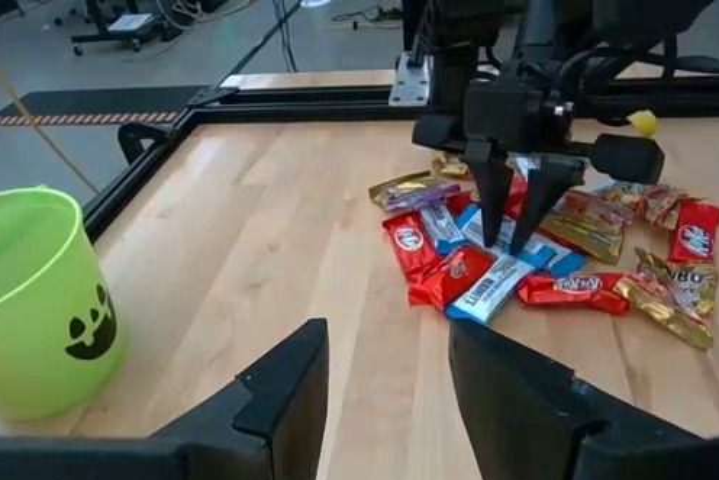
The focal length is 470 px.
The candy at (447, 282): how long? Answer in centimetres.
approximately 7.2cm
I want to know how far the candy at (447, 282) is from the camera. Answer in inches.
approximately 14.6in
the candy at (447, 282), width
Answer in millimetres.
approximately 29mm
